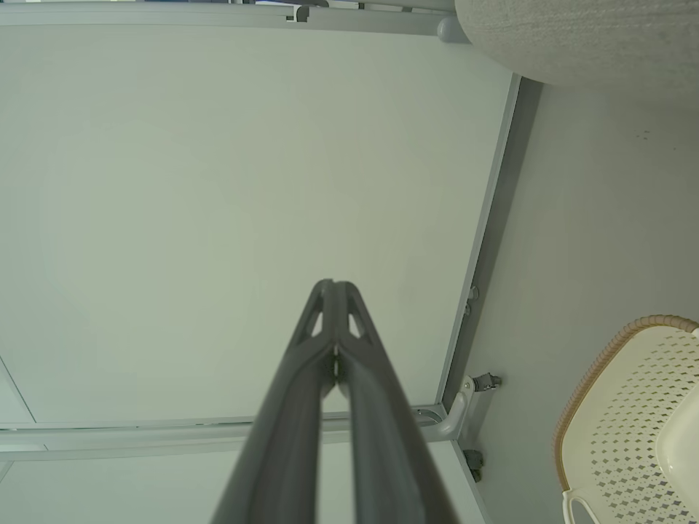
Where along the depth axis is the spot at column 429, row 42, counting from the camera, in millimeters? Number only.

640

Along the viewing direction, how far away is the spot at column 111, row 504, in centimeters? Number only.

74.3

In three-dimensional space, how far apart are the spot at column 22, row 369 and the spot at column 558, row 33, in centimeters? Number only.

123.2

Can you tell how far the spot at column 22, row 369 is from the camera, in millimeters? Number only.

844

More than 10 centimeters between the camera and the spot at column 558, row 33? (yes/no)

yes

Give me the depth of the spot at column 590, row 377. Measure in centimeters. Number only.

43.2

